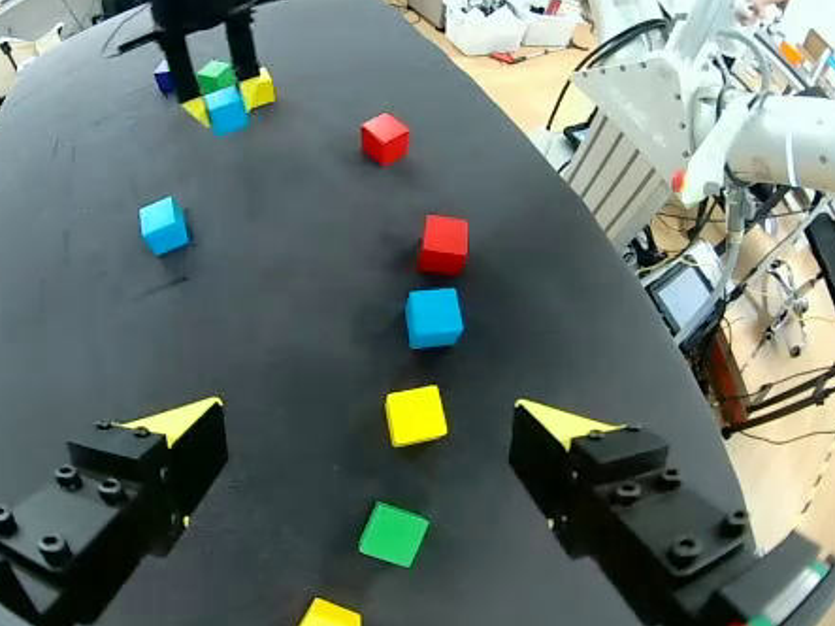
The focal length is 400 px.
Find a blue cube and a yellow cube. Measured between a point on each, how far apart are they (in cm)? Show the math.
Blue cube: pixel (434, 313), depth ≈ 24.4 cm
Yellow cube: pixel (413, 411), depth ≈ 21.4 cm
Gap across the image ≈ 5.5 cm
Depth gap = 24.4 - 21.4 = 3.0 cm
Distance = sqrt(gap across the image^2 + depth gap^2) = sqrt(5.5^2 + 3.0^2) = 6.3 cm
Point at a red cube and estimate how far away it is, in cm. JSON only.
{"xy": [383, 134], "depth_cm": 32.3}
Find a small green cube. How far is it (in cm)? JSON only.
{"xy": [392, 534], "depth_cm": 17.9}
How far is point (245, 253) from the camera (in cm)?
29.9
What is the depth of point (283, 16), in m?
0.501
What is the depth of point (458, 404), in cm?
24.5
